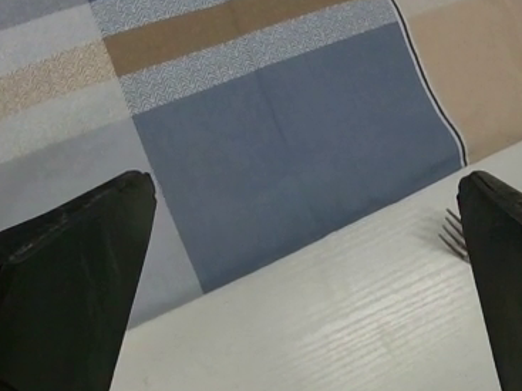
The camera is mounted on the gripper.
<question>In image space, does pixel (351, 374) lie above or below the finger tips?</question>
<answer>below</answer>
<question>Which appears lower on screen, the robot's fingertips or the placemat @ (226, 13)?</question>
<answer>the robot's fingertips</answer>
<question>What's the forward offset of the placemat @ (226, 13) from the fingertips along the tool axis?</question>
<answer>215 mm</answer>
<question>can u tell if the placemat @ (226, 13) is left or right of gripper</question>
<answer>left</answer>
